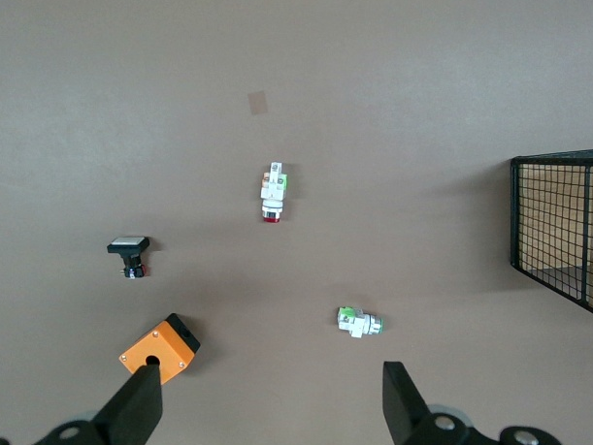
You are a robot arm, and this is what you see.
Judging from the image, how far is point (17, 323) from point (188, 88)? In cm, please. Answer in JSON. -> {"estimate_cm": 48}
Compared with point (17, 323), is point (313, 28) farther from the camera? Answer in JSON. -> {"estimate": false}
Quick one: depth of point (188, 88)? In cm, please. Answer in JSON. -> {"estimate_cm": 53}
